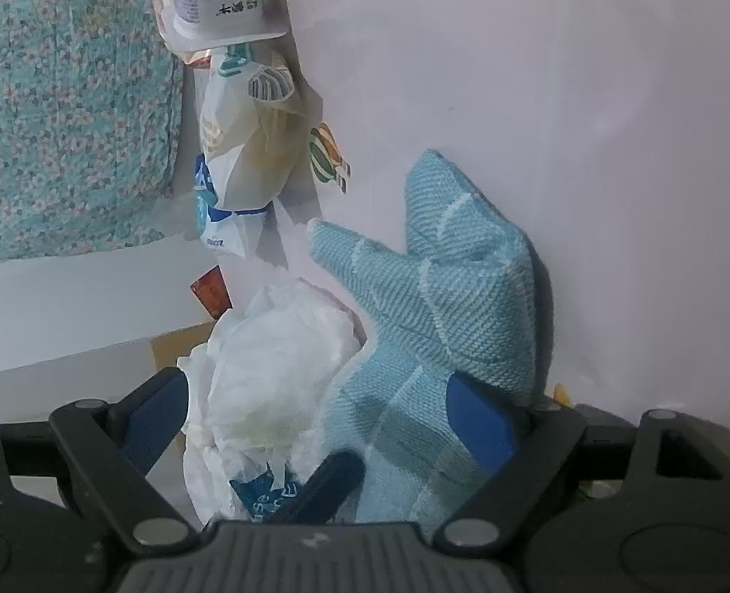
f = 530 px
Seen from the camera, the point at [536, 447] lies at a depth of 8 centimeters.
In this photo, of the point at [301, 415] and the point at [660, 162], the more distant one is the point at [301, 415].
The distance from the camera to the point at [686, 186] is 9 centimeters.
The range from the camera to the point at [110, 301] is 199 centimeters.
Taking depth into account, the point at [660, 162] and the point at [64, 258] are 247 centimeters apart.
